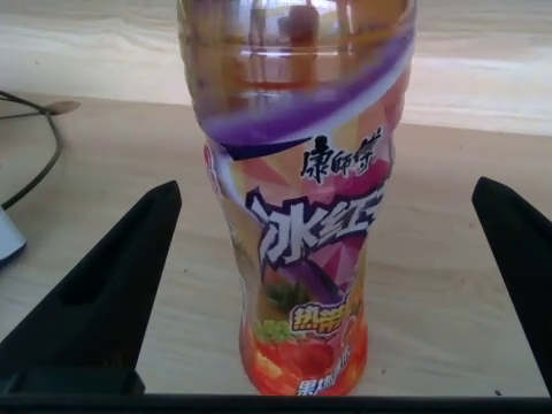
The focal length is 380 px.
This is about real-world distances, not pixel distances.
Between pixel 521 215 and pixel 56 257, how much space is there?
29.2cm

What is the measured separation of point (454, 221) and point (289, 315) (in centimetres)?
18.9

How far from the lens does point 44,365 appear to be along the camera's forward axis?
0.067 m

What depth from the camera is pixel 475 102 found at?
353 mm

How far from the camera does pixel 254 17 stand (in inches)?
3.00

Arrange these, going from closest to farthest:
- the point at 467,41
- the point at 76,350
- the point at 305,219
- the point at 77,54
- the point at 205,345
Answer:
the point at 76,350
the point at 305,219
the point at 205,345
the point at 467,41
the point at 77,54

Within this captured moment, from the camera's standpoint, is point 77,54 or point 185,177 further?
point 77,54

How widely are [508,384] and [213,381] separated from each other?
0.490 ft

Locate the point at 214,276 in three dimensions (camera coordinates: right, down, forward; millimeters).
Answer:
(-40, 46, 253)

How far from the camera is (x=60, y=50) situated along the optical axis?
1.645 ft

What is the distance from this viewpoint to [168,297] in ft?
0.799

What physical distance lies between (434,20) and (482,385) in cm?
29.1

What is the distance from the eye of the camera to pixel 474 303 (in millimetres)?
218

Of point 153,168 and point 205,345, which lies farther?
point 153,168

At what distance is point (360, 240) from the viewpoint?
0.118 meters

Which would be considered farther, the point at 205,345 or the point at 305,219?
the point at 205,345

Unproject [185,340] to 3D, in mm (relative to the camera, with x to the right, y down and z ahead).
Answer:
(-51, 76, 218)

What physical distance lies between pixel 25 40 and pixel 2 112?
0.097m

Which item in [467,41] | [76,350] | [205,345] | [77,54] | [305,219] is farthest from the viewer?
[77,54]

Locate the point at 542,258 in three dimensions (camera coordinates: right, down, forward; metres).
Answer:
(0.064, 0.012, 0.087)

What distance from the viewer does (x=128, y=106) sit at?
0.495 m

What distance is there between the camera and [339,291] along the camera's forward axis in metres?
0.128

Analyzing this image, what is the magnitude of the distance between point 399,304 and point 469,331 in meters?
0.040
